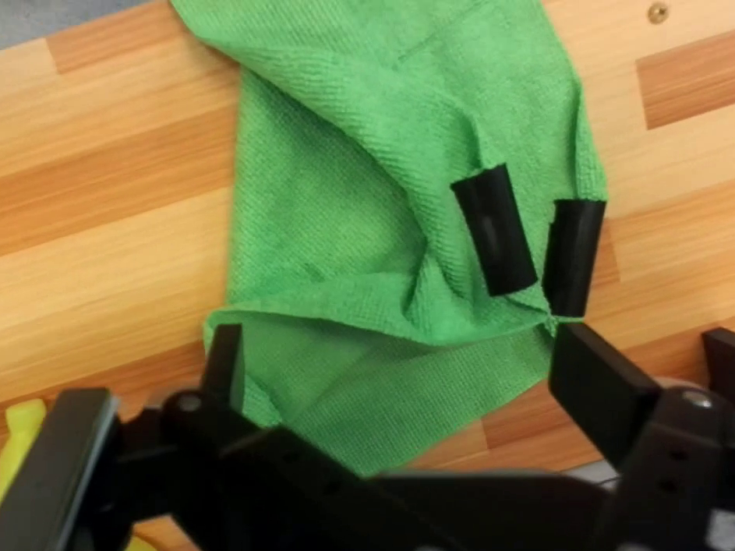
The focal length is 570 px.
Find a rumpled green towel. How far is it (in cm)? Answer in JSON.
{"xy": [344, 203], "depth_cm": 24.4}
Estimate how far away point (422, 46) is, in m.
0.23
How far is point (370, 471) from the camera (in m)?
0.27
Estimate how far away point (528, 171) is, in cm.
24.4
